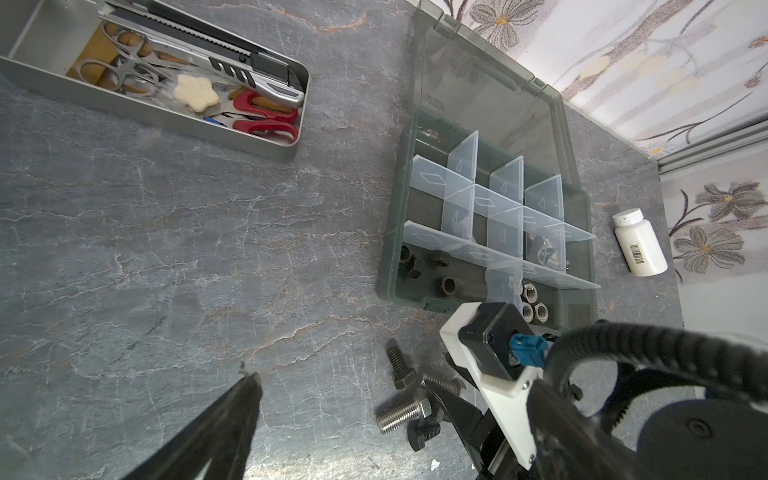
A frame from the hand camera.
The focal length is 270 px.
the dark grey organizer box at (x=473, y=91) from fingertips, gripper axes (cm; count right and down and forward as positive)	(12.1, -9.0, 37.8)
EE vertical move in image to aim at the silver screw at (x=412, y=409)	down
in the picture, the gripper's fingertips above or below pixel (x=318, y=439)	above
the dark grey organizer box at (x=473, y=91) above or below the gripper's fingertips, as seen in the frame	above
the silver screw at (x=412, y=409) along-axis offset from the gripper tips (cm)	9.2
